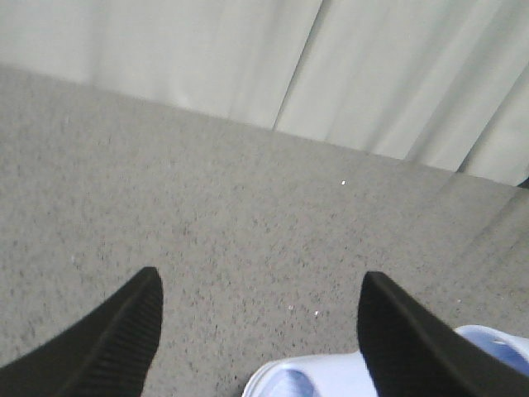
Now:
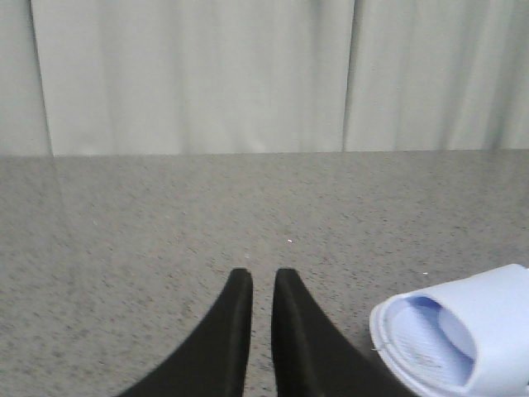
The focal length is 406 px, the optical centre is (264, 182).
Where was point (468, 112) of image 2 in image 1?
[404, 122]
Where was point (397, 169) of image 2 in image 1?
[321, 167]
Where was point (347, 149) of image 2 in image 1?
[279, 127]
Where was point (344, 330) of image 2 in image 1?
[214, 385]
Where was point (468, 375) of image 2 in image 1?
out of view
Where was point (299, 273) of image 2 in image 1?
[184, 293]
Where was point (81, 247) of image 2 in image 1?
out of view
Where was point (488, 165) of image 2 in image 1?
[405, 182]
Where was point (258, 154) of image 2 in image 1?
[179, 109]
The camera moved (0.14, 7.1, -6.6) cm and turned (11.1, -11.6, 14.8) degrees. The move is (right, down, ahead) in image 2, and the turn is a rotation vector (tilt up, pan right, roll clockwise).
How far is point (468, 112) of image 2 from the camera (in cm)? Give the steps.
In image 1: (404, 122)
Lens distortion: small
Without the rotation = (404, 122) rotated by (-11.1, 11.6, -14.8) degrees = (488, 151)
Parallax in y = 151 − 112 = 39 px
Pixels from centre = 151 − 182 = -31 px
Depth = (focal length × move down − pixels from centre × move ahead) ÷ parallax = (406 × 7.1 − (-31) × (-6.6)) ÷ 39 = (2882.6 − 204.6) ÷ 39 = 2678 ÷ 39 = 68.7 cm
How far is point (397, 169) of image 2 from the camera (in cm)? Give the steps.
In image 1: (321, 167)
Lens distortion: small
Without the rotation = (321, 167) rotated by (-11.1, 11.6, -14.8) degrees = (413, 221)
Parallax in y = 221 − 169 = 52 px
Pixels from centre = 221 − 182 = 39 px
Depth = (focal length × move down − pixels from centre × move ahead) ÷ parallax = (406 × 7.1 − 39 × (-6.6)) ÷ 52 = (2882.6 − (-257.4)) ÷ 52 = 3140 ÷ 52 = 60.4 cm
